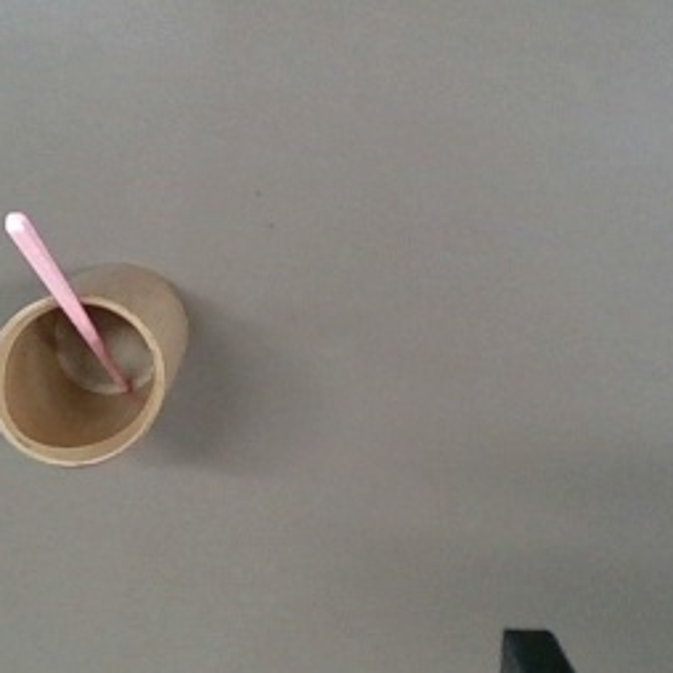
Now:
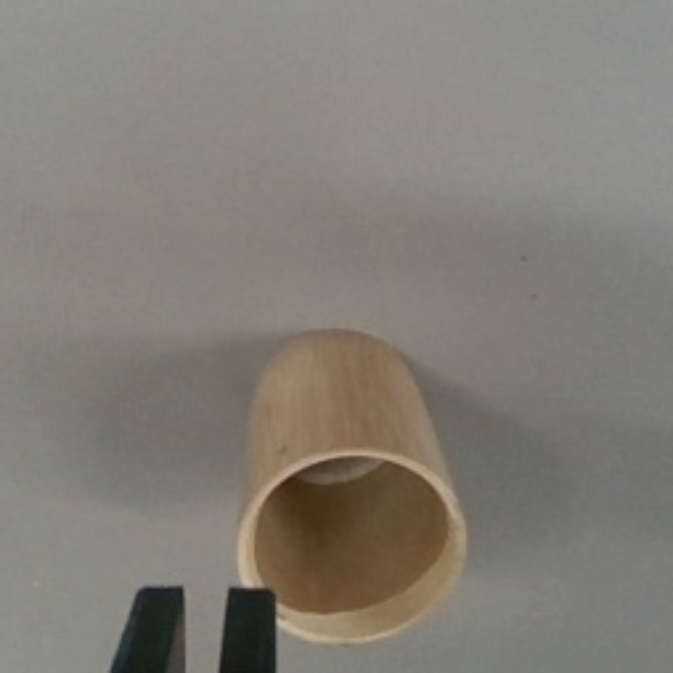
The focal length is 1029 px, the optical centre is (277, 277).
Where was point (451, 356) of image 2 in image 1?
[211, 281]
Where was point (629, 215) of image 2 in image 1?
[339, 152]
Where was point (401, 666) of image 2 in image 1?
[205, 569]
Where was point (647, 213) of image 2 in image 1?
[354, 149]
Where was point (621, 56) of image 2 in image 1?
[313, 26]
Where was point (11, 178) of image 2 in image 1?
out of view
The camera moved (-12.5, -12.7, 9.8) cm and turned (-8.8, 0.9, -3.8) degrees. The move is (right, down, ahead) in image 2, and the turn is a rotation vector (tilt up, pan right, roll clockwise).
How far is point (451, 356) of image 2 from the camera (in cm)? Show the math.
Same point in image 1: (211, 281)
Lens distortion: small
Without the rotation = (211, 281) rotated by (8.8, -0.9, 3.8) degrees = (199, 117)
Disparity in x = 199 − 451 = -252 px
Pixels from centre = 199 − 277 = -78 px
Depth = (focal length × move right − pixels from centre × move ahead) ÷ disparity = (1029 × (-12.5) − (-78) × 9.8) ÷ (-252) = (-12862.5 − (-764.4)) ÷ (-252) = -12098.1 ÷ (-252) = 48.0 cm
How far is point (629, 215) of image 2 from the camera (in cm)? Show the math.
Same point in image 1: (339, 152)
Lens distortion: small
Without the rotation = (339, 152) rotated by (8.8, -0.9, 3.8) degrees = (338, -8)
Disparity in x = 338 − 629 = -291 px
Pixels from centre = 338 − 277 = 61 px
Depth = (focal length × move right − pixels from centre × move ahead) ÷ disparity = (1029 × (-12.5) − 61 × 9.8) ÷ (-291) = (-12862.5 − 597.8) ÷ (-291) = -13460.3 ÷ (-291) = 46.3 cm
